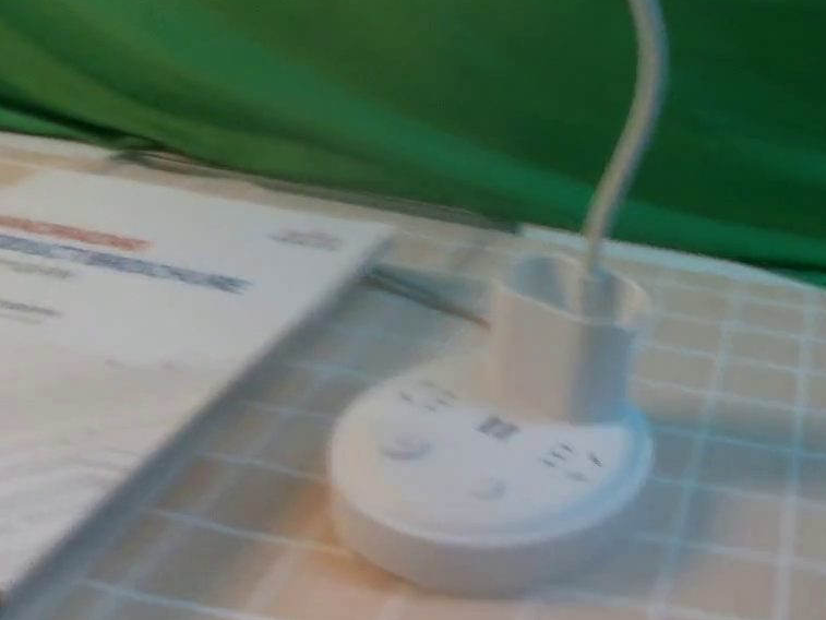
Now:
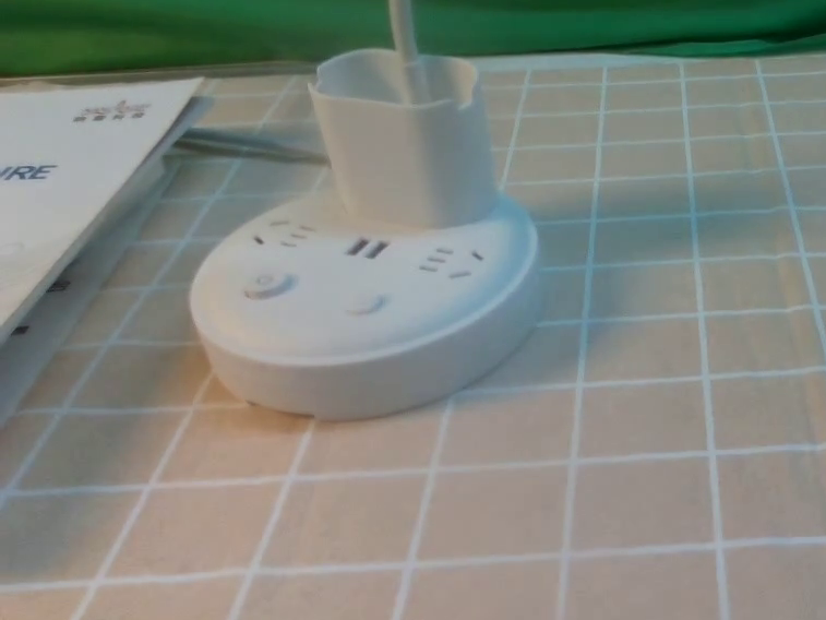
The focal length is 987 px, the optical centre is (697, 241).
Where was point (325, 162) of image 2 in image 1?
[474, 323]
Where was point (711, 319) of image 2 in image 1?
[795, 568]
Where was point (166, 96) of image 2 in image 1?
[360, 235]
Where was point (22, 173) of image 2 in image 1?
[218, 282]
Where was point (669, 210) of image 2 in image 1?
[773, 443]
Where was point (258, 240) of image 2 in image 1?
[405, 397]
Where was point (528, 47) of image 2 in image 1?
[671, 244]
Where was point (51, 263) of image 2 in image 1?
[228, 379]
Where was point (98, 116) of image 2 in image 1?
[298, 240]
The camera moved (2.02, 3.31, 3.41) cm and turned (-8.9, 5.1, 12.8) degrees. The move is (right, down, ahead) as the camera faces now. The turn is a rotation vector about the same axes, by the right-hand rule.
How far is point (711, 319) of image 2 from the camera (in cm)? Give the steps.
In image 1: (795, 568)
Lens distortion: small
With the camera's turn undone = (795, 568) rotated by (8.9, -5.1, -12.8) degrees = (756, 386)
Shift in y = 386 − 319 = 67 px
Pixels from centre = 386 − 241 = 145 px
Depth = (focal length × move down − pixels from centre × move ahead) / shift = (987 × 3.31 − 145 × 3.41) / 67 = (3266.97 − 494.45) / 67 = 2772.52 / 67 = 41.4 cm
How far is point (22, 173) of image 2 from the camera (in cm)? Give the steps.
In image 1: (218, 282)
Lens distortion: small
With the camera's turn undone = (218, 282) rotated by (8.9, -5.1, -12.8) degrees = (111, 248)
Shift in x = 111 − 22 = 89 px
Pixels from centre = 111 − 697 = -586 px
Depth = (focal length × move right − pixels from centre × move ahead) / shift = (987 × 2.02 − (-586) × 3.41) / 89 = (1993.74 − (-1998.26)) / 89 = 3992 / 89 = 44.9 cm
